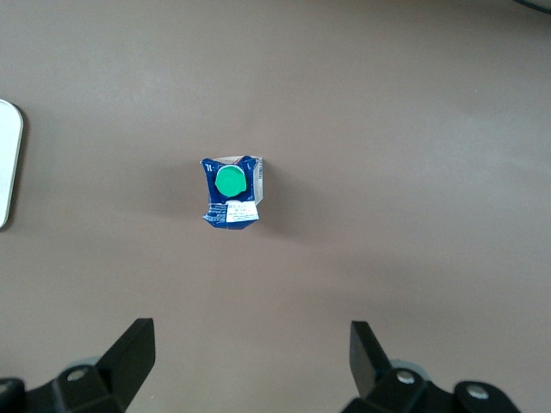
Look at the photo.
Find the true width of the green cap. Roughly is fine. 3 cm
